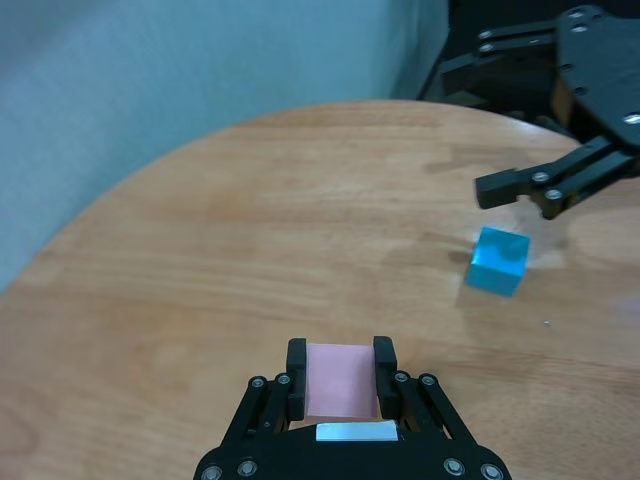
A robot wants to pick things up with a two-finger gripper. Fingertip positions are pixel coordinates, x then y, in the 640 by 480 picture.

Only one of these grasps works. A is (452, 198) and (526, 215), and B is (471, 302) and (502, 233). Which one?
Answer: B

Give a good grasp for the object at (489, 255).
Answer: [[454, 256], [535, 280]]

